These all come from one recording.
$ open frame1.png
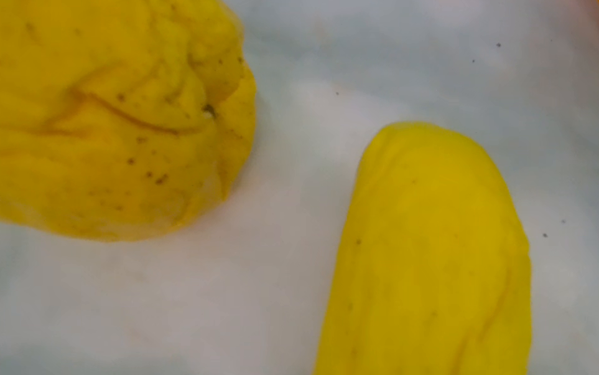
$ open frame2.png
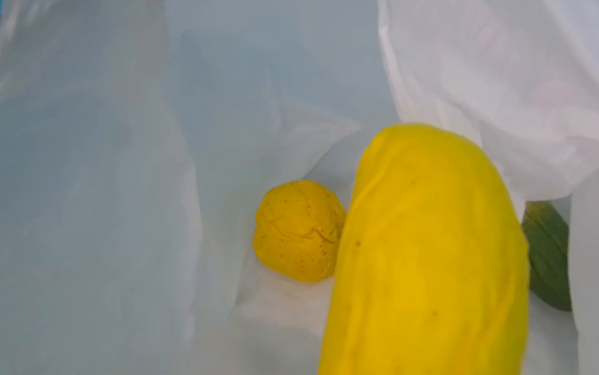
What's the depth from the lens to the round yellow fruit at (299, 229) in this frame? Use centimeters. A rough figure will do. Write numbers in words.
thirty centimetres
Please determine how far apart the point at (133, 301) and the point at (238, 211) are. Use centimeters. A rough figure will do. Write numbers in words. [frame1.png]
four centimetres
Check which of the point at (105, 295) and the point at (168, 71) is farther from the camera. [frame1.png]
the point at (105, 295)
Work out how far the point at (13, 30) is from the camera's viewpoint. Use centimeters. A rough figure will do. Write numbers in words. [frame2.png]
twelve centimetres
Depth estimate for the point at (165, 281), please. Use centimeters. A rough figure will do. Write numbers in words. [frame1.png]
thirteen centimetres
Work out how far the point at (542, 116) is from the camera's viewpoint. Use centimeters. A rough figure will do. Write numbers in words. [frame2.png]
fourteen centimetres
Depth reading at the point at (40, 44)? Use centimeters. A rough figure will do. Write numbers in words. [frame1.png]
eight centimetres
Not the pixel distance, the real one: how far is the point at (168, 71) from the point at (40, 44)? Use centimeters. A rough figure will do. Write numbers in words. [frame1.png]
two centimetres
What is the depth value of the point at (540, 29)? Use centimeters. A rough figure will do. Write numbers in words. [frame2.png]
twelve centimetres
